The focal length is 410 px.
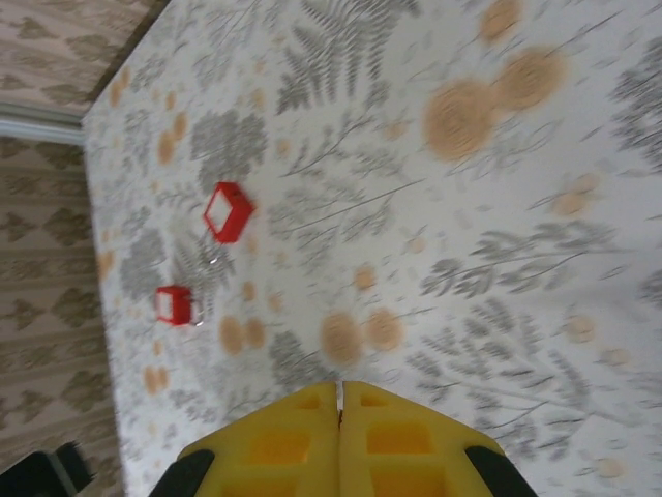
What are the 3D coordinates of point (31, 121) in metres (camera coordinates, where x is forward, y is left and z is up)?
(0.670, 0.508, 0.212)

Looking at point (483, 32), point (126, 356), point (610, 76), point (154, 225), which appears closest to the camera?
point (610, 76)

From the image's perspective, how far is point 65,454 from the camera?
0.20m

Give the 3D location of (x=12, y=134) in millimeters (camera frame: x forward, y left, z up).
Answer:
(667, 537, 191)

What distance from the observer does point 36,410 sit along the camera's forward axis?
62.4 centimetres

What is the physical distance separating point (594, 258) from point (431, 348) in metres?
0.11

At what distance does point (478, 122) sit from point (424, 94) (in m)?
0.04

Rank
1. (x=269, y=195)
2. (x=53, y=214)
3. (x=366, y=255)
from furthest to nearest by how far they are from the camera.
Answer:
1. (x=53, y=214)
2. (x=269, y=195)
3. (x=366, y=255)

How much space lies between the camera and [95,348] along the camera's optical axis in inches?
27.51

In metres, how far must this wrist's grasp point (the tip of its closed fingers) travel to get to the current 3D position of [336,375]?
0.23

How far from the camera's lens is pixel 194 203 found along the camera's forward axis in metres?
0.44

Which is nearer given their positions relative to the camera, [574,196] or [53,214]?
[574,196]

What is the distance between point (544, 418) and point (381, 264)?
5.11 inches

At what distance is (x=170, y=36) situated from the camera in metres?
0.46

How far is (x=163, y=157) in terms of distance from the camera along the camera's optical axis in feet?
1.58

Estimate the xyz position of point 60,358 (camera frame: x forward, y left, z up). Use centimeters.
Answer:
(65.9, 45.2, -18.2)

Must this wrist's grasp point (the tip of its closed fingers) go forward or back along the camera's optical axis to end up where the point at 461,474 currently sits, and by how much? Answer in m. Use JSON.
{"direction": "back", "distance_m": 0.036}

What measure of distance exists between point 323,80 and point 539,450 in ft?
0.91

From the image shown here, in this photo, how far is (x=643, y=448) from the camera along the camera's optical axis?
183 millimetres

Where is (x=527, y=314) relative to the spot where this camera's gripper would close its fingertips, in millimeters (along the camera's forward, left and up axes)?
(122, -102, 0)

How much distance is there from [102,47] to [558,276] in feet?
2.09

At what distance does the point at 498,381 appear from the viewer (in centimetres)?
22.7

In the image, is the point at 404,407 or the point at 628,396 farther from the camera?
the point at 628,396

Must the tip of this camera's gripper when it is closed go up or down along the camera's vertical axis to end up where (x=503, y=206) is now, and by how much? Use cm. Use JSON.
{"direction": "up", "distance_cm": 5.8}

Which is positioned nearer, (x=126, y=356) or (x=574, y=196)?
(x=574, y=196)

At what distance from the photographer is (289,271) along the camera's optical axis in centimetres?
34.1

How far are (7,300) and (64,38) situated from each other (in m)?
0.40
